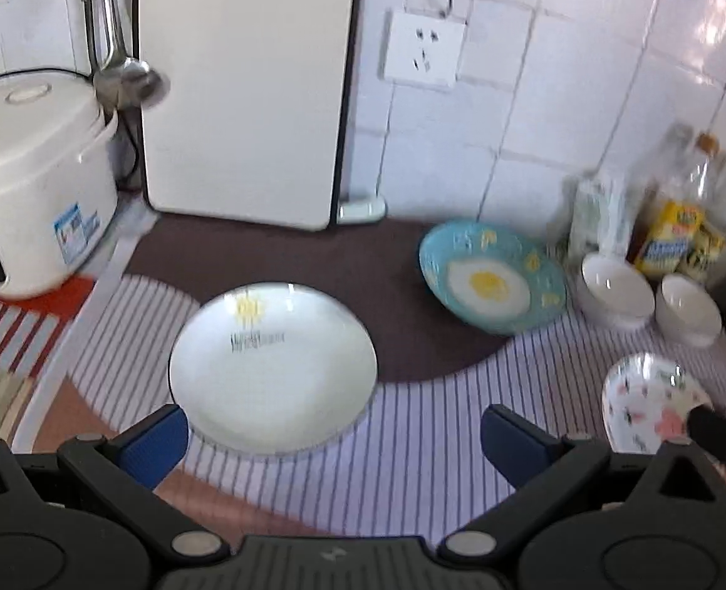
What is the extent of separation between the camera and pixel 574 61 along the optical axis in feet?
1.54

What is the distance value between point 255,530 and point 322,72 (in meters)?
0.47

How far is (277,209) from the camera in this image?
0.59 metres

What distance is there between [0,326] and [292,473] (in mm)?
396

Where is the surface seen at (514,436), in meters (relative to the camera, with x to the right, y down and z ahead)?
(0.042, 0.038, 0.119)

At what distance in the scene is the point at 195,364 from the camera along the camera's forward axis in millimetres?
434

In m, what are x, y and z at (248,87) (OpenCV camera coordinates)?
(-0.131, -0.244, 0.498)

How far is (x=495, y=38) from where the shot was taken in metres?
0.47

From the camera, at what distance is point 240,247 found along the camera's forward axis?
0.57 meters

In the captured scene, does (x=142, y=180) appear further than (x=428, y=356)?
Yes

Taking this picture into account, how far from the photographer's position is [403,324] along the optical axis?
0.52m

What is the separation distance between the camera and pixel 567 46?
459mm

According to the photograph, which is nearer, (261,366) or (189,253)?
(261,366)

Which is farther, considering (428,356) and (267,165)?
(267,165)

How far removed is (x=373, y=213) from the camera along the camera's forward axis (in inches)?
24.36

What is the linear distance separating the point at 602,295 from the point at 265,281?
432 millimetres

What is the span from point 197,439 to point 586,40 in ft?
1.98
